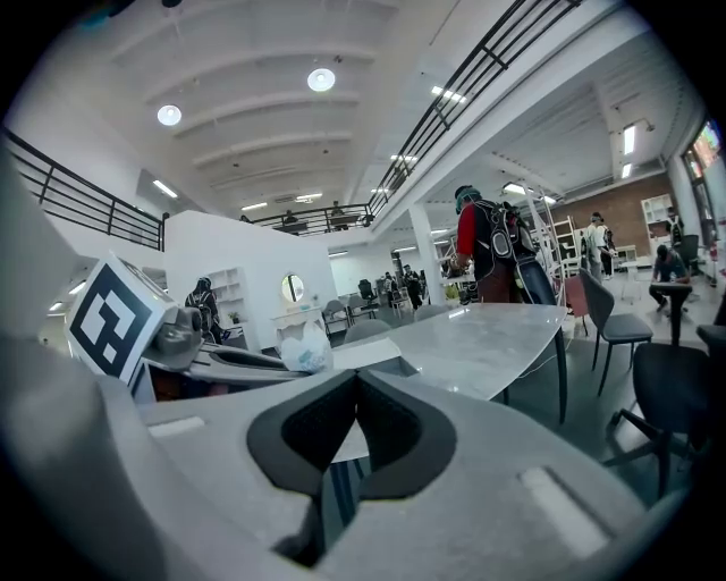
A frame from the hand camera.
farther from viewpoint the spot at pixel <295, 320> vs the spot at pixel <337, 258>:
the spot at pixel <337, 258>
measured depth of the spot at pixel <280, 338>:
10.1 feet
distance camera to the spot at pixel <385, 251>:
18.1 feet
